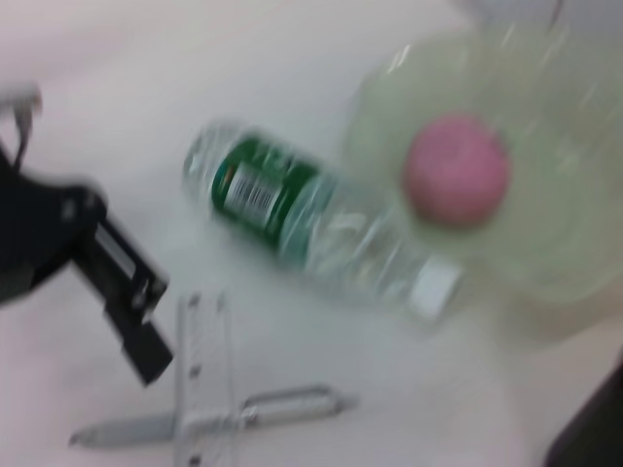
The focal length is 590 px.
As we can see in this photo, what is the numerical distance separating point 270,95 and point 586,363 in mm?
297

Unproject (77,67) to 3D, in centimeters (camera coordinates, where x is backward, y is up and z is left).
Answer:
(-49.6, 13.9, 20.0)

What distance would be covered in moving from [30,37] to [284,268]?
13.32 inches

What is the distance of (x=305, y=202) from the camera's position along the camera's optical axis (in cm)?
32.9

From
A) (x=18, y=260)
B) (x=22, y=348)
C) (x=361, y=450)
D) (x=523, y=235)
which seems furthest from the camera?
(x=523, y=235)

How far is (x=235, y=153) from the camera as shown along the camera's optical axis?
0.349 m

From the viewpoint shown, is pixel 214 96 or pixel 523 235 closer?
pixel 523 235

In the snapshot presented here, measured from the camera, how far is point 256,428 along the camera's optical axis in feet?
1.015

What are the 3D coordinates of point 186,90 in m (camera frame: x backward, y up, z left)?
(-0.476, 0.116, 0.106)

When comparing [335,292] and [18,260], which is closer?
[18,260]

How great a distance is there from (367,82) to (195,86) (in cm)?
15.6

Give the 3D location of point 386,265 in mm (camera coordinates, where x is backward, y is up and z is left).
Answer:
(-331, -17, -39)

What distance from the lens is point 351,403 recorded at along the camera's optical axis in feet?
1.040

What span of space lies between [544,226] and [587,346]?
0.279ft

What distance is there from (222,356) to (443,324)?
0.129 metres

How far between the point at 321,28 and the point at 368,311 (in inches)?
11.33

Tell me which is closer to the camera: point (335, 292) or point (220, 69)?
point (335, 292)

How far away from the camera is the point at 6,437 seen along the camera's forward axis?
0.309m

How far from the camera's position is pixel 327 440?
1.002ft

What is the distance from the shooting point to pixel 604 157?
0.406m

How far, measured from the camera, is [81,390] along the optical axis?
32.4 cm

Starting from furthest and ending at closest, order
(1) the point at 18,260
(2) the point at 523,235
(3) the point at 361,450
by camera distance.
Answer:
1. (2) the point at 523,235
2. (3) the point at 361,450
3. (1) the point at 18,260

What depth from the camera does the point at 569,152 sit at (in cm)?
41.9
